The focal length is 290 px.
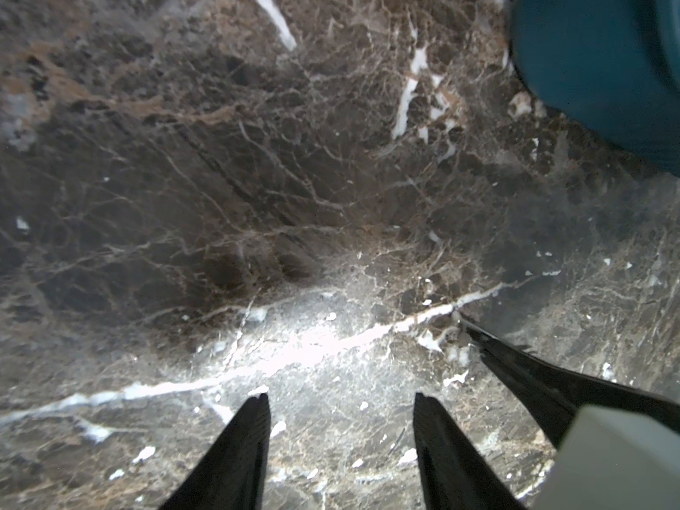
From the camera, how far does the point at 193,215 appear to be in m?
0.11

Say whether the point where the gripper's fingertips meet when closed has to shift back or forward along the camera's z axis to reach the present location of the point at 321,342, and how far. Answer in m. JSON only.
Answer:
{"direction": "forward", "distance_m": 0.041}

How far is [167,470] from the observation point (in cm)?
12.5

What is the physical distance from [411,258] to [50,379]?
0.15m

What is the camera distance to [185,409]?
0.12 m

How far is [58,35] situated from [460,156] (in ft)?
0.52

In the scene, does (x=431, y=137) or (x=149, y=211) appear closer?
(x=149, y=211)

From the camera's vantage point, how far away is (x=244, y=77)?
0.10 m

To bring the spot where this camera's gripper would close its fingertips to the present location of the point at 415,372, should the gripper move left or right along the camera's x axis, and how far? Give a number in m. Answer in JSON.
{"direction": "right", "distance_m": 0.041}

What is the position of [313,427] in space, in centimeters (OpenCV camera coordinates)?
(-1.3, 8.1, 14.6)

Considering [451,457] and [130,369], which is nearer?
[451,457]

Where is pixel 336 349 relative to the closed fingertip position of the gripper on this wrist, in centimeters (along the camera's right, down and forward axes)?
(-0.3, -0.5, 4.5)

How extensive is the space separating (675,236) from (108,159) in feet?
1.24

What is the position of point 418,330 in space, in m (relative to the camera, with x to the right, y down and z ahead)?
(0.043, 0.039, 0.157)

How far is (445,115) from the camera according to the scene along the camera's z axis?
5.38 inches

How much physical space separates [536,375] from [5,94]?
0.684 feet

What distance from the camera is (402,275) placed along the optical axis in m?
0.15

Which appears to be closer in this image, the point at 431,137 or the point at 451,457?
the point at 451,457

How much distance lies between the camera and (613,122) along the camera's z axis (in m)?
0.14

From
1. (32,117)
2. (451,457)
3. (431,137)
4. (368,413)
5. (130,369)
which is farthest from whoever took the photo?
(368,413)

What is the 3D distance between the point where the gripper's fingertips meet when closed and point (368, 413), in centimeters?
7.0

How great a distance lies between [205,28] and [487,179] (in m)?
0.14

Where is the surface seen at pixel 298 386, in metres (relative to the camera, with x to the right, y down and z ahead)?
(-0.020, 0.058, 0.138)

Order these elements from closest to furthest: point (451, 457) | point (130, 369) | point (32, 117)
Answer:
point (451, 457) → point (32, 117) → point (130, 369)

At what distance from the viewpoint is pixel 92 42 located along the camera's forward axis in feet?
0.29

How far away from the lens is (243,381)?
129 millimetres

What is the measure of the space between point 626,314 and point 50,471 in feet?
1.18
